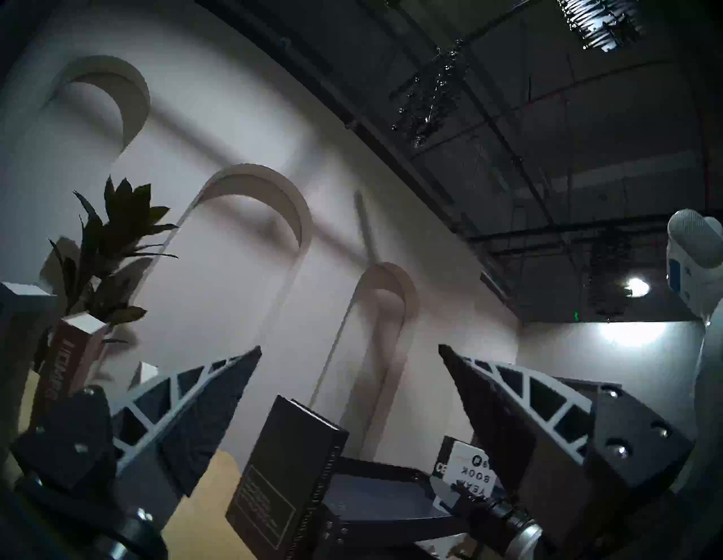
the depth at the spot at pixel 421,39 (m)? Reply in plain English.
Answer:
I'd estimate 2.80 m.
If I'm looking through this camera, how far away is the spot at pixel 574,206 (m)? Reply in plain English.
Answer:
The spot at pixel 574,206 sits about 4.18 m away.
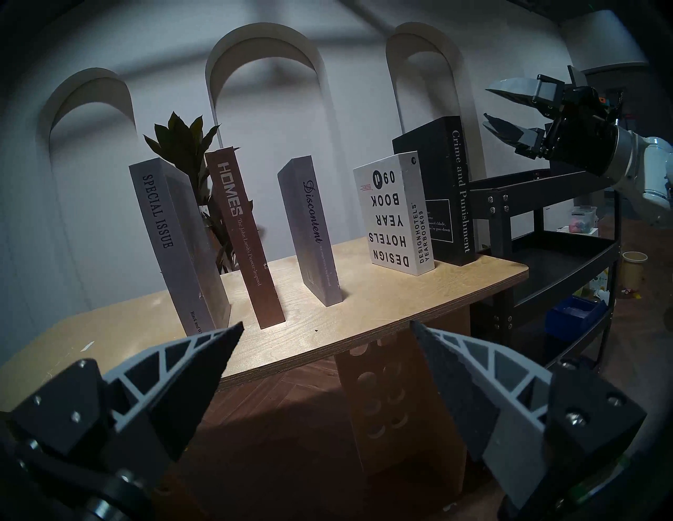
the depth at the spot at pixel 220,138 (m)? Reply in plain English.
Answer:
I'd estimate 1.67 m.
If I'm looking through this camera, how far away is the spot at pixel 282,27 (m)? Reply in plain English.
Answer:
The spot at pixel 282,27 sits about 1.52 m away.
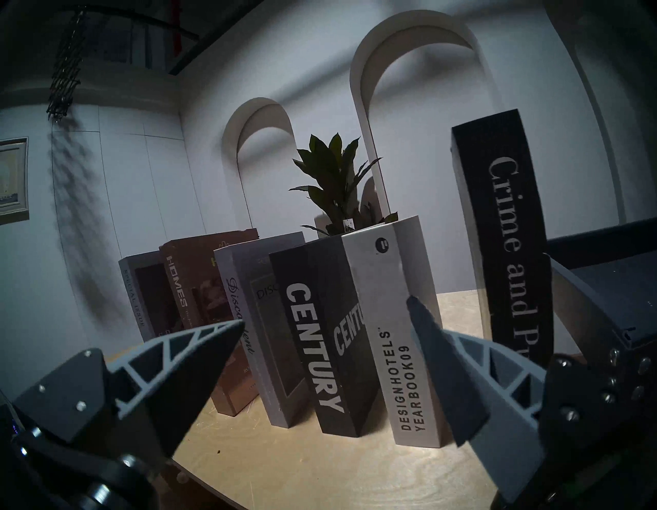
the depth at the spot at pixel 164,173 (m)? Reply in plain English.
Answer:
I'd estimate 2.08 m.
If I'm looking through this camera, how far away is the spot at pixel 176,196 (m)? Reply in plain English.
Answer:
The spot at pixel 176,196 sits about 2.16 m away.
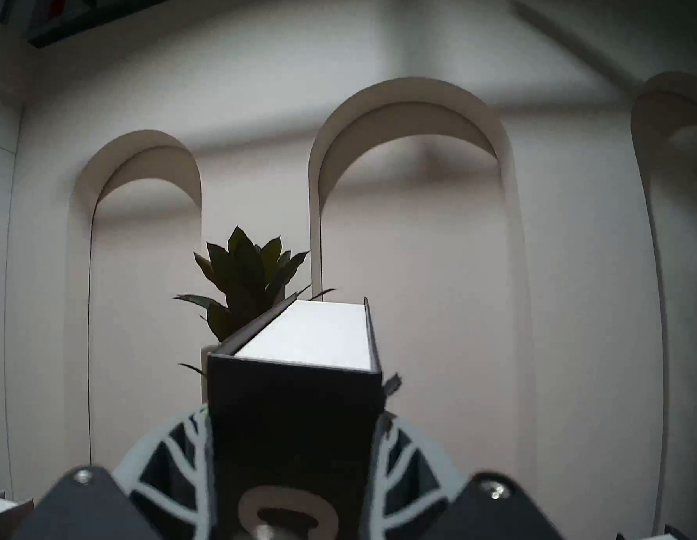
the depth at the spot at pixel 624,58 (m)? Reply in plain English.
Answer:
I'd estimate 1.51 m.
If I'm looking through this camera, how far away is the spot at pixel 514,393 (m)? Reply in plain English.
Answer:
The spot at pixel 514,393 sits about 1.51 m away.
